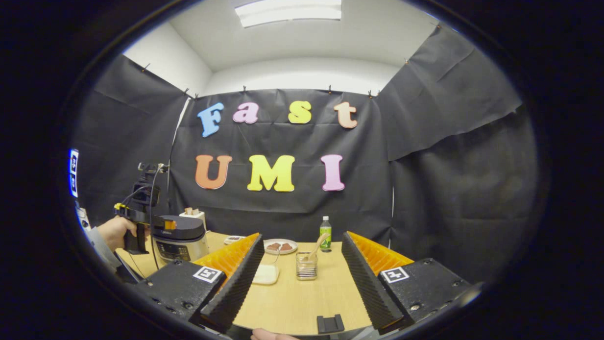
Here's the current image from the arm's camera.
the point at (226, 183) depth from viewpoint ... 44.4 inches
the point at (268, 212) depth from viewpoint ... 43.7 inches
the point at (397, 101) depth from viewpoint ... 36.5 inches
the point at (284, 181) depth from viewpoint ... 46.4 inches
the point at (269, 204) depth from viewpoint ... 44.4 inches
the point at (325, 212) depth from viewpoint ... 43.7 inches
